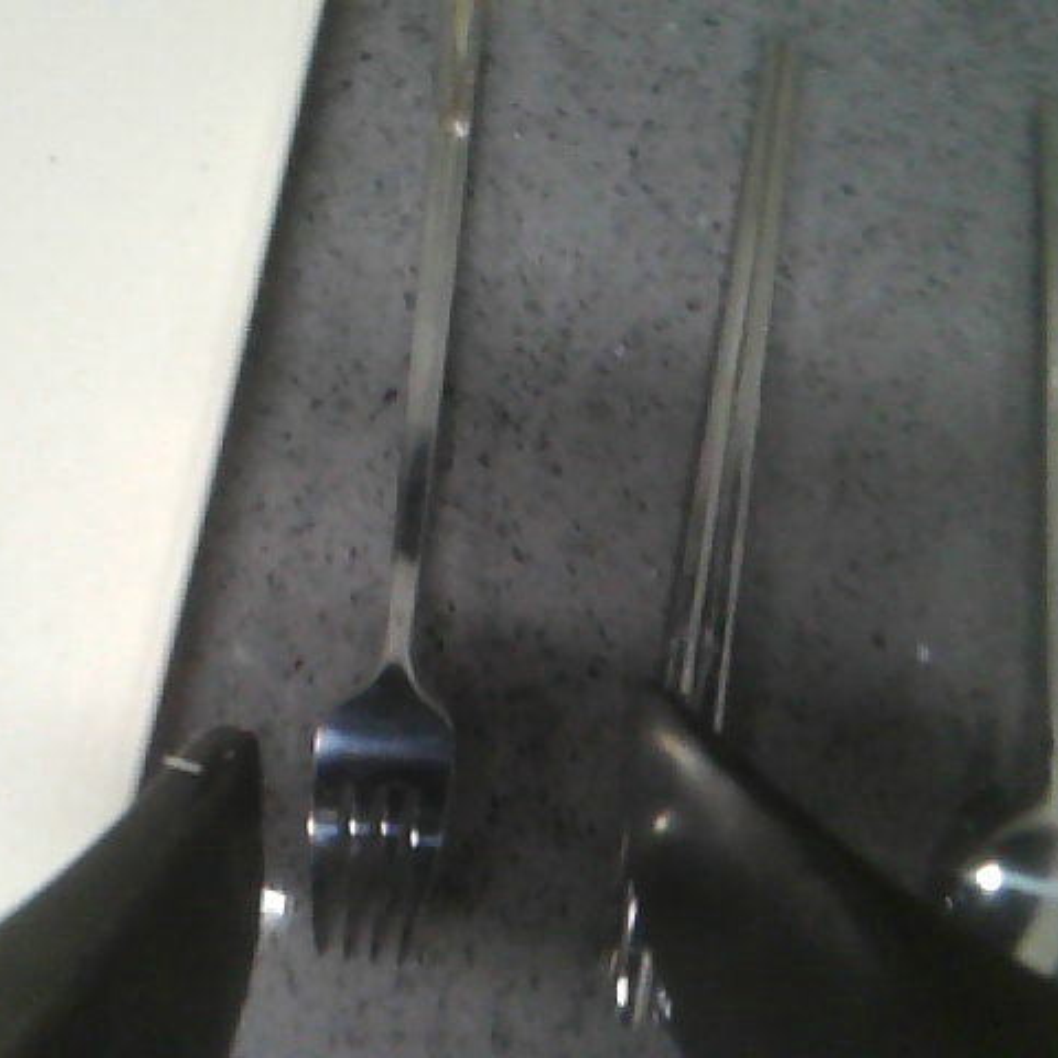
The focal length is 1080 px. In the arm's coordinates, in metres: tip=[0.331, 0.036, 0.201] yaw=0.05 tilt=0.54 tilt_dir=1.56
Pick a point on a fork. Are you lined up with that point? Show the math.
Fork: pixel (382, 748)
Spot straight below the gripper: (442, 762)
Error right in the image ≈ -0.011 m
Error up in the image ≈ 0.003 m
Image right, in the arm's axes = (cos(yaw), sin(yaw)) = (cos(0.05), sin(0.05)) = (0.999, 0.050)
Image up, in the arm's axes = (-sin(yaw), cos(yaw)) = (-0.050, 0.999)
Move = error right · image right + error up · image up = -0.011 · (0.999, 0.050) + 0.003 · (-0.050, 0.999) = (-0.011, 0.002) m
Target = tip + move = (0.331, 0.036) + (-0.011, 0.002) = (0.320, 0.038) m
Distance to move = √((-0.011)² + 0.002²) = 0.011 m
Lined up (within 0.02 m)? 0.011 < 0.02, so yes
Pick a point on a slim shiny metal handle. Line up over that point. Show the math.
Slim shiny metal handle: pixel (461, 45)
Spot straight below the gripper: (442, 762)
Error right in the image ≈ 0.007 m
Error up in the image ≈ 0.140 m
Image right, in the arm's axes = (cos(yaw), sin(yaw)) = (cos(0.05), sin(0.05)) = (0.999, 0.050)
Image up, in the arm's axes = (-sin(yaw), cos(yaw)) = (-0.050, 0.999)
Move = error right · image right + error up · image up = 0.007 · (0.999, 0.050) + 0.140 · (-0.050, 0.999) = (0.000, 0.140) m
Target = tip + move = (0.331, 0.036) + (0.000, 0.140) = (0.331, 0.176) m
Distance to move = √(0.000² + 0.140²) = 0.140 m
Lined up before moving (within 0.02 m)? 0.140 ≥ 0.02, so no
